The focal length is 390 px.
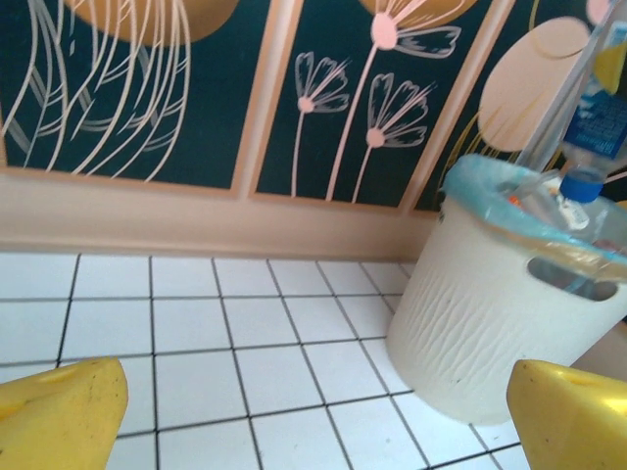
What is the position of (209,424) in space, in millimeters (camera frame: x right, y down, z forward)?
(-112, 205, 422)

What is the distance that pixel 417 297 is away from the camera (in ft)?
1.752

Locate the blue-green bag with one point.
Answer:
[509, 190]

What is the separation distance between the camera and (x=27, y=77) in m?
0.471

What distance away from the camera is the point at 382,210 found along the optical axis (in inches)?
31.28

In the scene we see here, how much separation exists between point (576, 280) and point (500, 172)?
9.72 inches

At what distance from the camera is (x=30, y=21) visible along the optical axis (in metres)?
0.443

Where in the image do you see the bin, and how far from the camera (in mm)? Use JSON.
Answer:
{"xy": [490, 323], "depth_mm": 441}

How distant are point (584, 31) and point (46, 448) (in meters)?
0.940

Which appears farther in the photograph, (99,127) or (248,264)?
(248,264)

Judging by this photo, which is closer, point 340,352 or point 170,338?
point 170,338

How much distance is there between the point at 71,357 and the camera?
43.8 centimetres

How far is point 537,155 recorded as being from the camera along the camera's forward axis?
0.817 m

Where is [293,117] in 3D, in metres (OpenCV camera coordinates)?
(-0.029, -0.190, 0.616)

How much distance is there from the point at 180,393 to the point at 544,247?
419mm

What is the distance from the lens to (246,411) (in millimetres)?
448

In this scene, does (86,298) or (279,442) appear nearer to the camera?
(279,442)

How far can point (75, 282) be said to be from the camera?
0.532 m

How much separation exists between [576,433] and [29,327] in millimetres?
547
